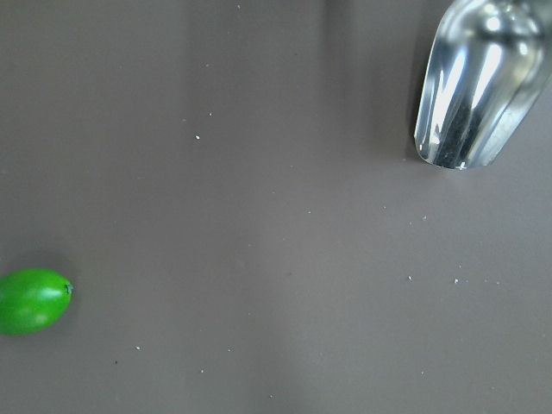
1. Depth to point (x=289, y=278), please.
35.7 centimetres.
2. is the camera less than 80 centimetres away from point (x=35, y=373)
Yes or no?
yes
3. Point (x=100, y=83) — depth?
35.3 centimetres from the camera.
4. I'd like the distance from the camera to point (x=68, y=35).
Approximately 35.2 centimetres.
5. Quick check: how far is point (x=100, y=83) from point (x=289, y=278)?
I'd say 24.1 centimetres.
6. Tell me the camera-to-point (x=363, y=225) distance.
35.2 centimetres.
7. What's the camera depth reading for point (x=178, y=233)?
Its depth is about 35.8 centimetres.
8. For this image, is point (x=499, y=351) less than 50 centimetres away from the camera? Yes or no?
yes
